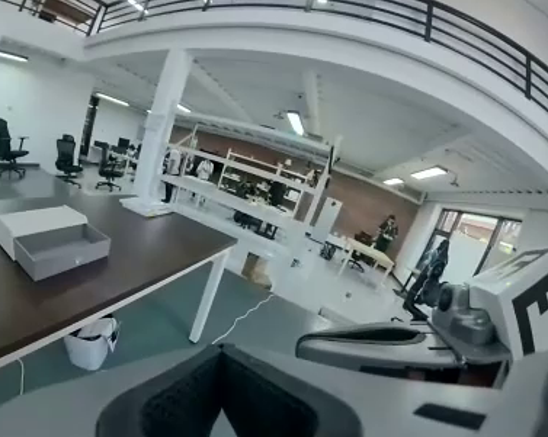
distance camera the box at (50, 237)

roughly 41cm

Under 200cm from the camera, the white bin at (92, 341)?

yes

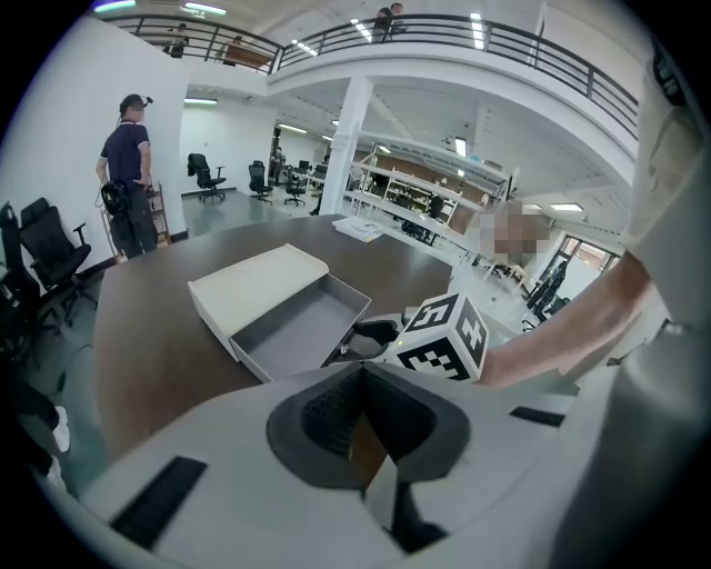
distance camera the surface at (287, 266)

roughly 34cm

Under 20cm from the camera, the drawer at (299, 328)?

no

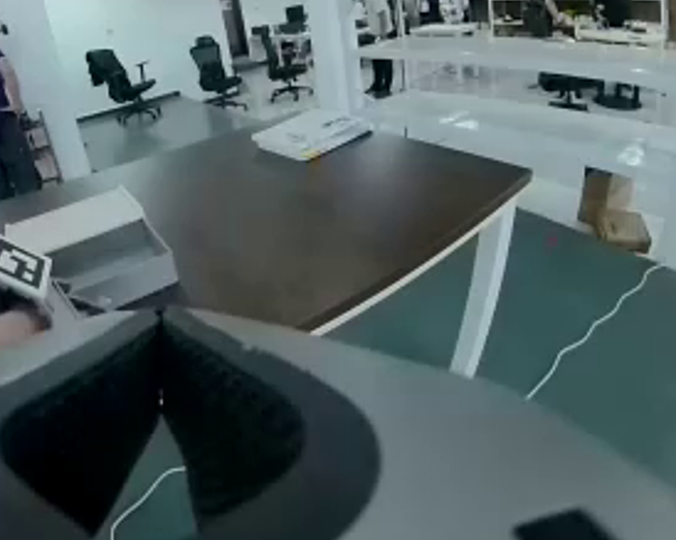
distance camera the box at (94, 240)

roughly 53cm

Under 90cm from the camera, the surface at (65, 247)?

yes

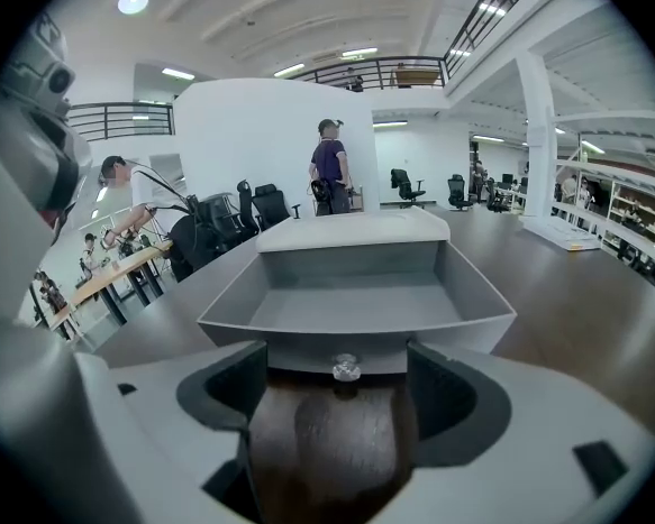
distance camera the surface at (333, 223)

roughly 26cm

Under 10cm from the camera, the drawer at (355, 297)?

no

